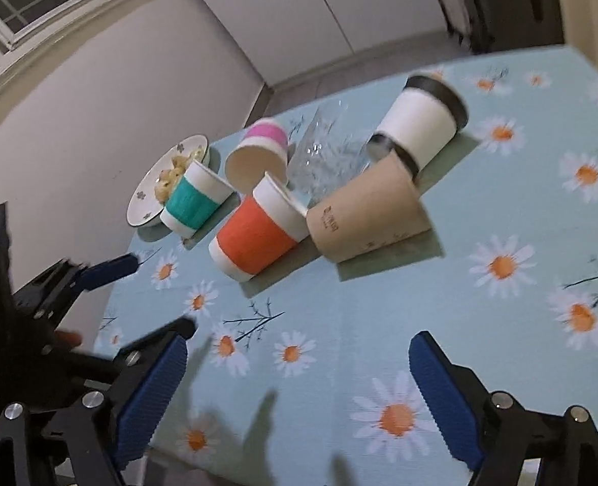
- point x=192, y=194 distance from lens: 37.7 centimeters
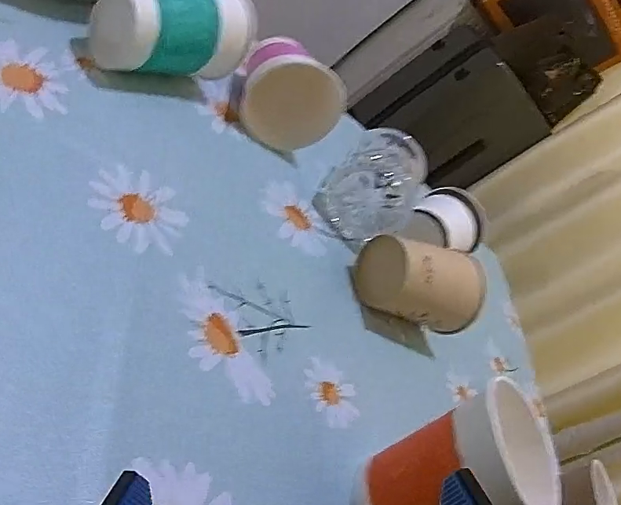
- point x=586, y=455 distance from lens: 88.2 centimeters
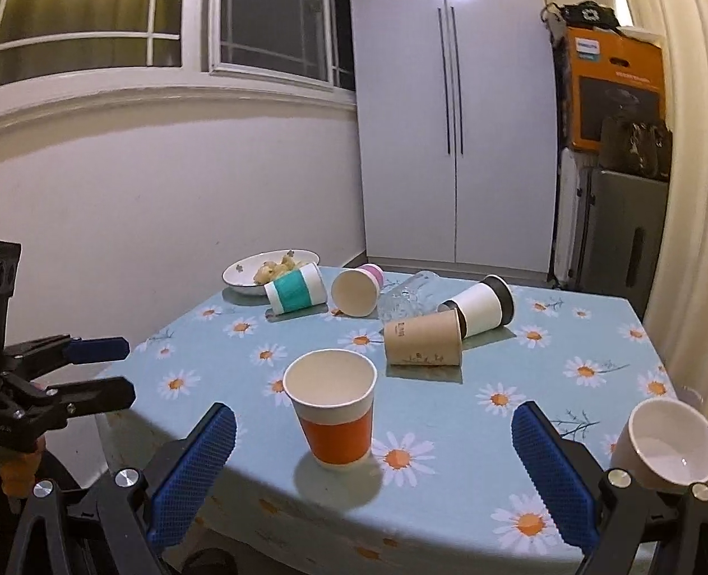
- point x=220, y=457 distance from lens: 9.5 centimeters
